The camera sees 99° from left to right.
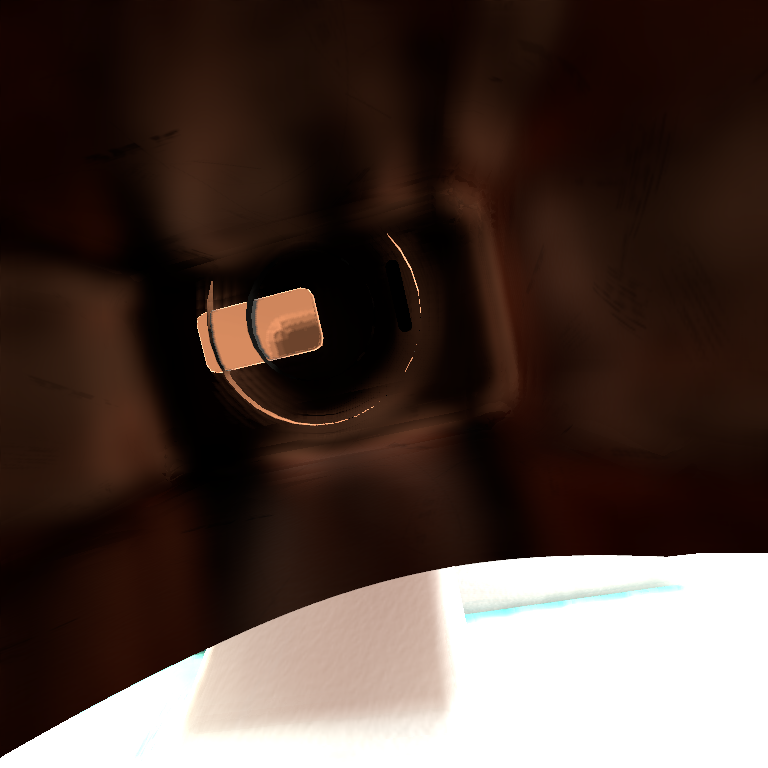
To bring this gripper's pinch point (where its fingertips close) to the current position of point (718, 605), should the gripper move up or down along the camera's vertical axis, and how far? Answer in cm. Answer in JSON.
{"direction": "down", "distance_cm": 2.4}

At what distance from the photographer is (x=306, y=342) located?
62 mm

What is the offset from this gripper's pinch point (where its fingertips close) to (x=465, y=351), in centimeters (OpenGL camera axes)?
(1.3, 1.4, 9.9)

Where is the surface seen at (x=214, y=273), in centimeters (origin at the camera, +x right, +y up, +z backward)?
(-3.2, 2.1, -6.1)

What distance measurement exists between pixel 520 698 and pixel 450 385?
1.79 inches

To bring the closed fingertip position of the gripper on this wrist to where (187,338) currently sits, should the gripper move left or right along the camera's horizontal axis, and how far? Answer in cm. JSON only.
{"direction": "left", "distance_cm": 4.1}

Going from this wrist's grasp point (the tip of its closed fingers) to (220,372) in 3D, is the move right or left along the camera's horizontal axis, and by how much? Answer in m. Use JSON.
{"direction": "left", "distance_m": 0.034}

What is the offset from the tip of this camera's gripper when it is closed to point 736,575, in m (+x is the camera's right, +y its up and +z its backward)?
(2.041, -1.101, -1.723)

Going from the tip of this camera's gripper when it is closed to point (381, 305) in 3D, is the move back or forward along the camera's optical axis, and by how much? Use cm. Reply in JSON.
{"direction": "back", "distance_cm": 9.8}

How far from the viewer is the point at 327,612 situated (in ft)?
0.127

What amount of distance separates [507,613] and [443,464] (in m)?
0.035

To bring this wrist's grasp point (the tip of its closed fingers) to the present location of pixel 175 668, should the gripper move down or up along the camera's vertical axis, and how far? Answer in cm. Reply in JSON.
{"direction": "down", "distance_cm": 4.2}

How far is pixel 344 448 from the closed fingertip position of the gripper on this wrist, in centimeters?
10.3

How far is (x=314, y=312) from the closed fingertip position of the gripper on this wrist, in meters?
0.101

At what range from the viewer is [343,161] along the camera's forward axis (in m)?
0.042

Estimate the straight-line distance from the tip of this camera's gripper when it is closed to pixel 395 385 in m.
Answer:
0.098

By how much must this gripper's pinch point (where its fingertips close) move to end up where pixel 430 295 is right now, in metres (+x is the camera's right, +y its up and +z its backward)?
(0.007, 0.025, 0.099)

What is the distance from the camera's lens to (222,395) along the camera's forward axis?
6.5cm

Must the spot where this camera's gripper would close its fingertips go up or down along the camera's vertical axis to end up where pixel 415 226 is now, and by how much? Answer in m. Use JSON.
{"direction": "up", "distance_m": 0.036}

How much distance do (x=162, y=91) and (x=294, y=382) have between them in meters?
0.043
